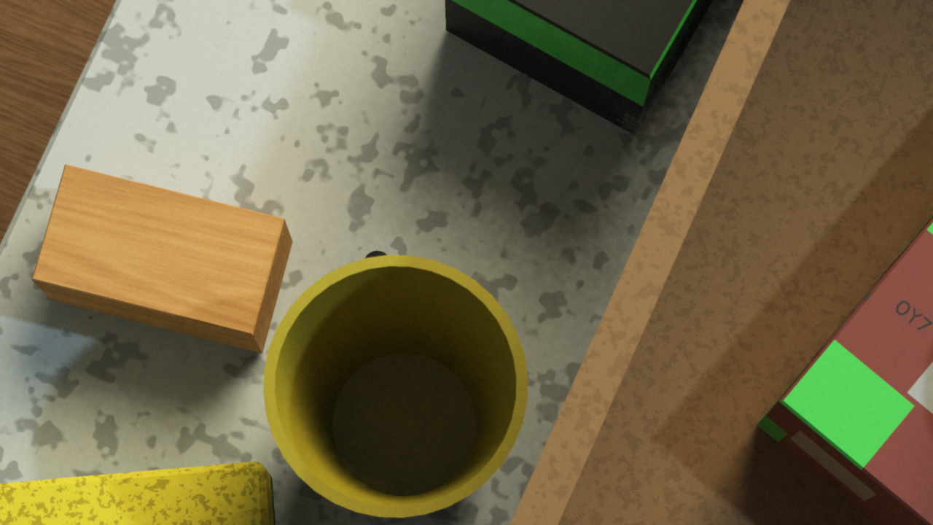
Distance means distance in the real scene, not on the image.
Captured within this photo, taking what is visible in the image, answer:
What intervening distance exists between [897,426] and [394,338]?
5.72 inches

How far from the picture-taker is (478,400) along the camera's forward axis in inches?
28.48

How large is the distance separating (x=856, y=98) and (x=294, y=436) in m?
0.209

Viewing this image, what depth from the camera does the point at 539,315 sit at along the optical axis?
29.30 inches

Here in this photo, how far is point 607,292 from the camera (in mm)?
745

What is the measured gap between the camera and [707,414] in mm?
736

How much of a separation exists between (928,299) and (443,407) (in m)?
0.145

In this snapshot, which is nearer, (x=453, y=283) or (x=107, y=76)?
(x=453, y=283)

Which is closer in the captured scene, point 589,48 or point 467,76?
point 589,48

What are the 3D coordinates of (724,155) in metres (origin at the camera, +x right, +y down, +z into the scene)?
(0.077, -0.032, 0.750)

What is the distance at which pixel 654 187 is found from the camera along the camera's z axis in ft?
2.465

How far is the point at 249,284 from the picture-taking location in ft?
2.329

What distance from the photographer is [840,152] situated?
29.53 inches

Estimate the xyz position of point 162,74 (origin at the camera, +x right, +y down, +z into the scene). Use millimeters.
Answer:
(-92, -57, 758)

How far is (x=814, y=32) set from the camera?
75.7 cm

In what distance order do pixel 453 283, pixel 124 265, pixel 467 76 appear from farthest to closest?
pixel 467 76 > pixel 124 265 > pixel 453 283

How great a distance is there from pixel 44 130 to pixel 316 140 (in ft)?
3.093

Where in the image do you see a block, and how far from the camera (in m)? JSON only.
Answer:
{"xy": [163, 258], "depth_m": 0.711}
